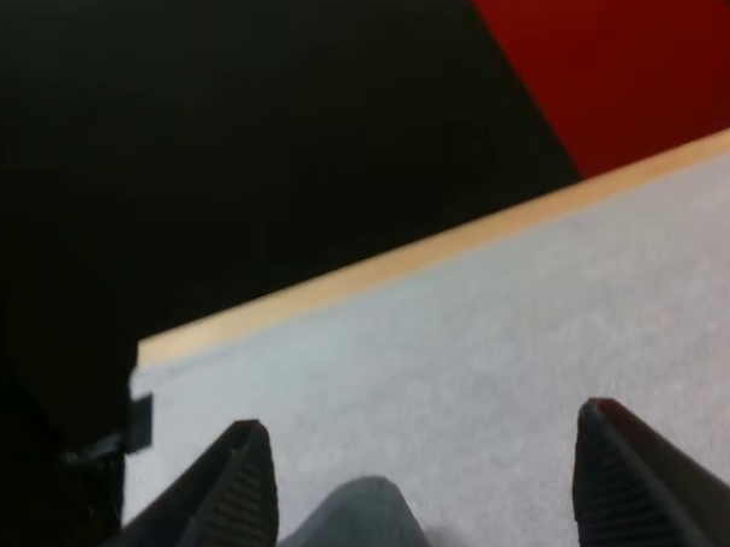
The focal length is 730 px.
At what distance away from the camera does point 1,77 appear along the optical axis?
0.915m

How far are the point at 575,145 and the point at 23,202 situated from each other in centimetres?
77.3

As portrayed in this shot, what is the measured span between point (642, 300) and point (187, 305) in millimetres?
673

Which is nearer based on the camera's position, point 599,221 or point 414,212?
point 599,221

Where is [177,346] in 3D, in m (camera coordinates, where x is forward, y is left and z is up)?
(0.761, 0.194, -0.075)

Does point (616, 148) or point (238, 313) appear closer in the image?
point (238, 313)

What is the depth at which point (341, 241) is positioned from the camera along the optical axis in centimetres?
106.1

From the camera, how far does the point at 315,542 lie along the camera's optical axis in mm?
475

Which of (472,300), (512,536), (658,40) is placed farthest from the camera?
(658,40)

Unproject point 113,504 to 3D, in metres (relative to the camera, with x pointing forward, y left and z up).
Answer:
(0.668, 0.228, -0.210)

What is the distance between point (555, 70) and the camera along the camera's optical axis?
3.301 ft

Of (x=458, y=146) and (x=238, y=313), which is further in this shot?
(x=458, y=146)

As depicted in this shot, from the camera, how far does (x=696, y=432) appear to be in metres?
0.503

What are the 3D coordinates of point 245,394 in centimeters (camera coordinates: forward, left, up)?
(67.5, 11.0, -11.1)

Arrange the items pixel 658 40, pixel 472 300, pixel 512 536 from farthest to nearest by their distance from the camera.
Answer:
pixel 658 40, pixel 472 300, pixel 512 536

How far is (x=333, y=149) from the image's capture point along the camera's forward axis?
3.302ft

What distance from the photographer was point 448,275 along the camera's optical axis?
2.322 feet

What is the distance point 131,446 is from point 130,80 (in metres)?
0.483

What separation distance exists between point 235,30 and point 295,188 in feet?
0.715

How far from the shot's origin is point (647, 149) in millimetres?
1101

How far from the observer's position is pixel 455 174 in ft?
3.438

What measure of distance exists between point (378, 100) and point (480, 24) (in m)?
0.162
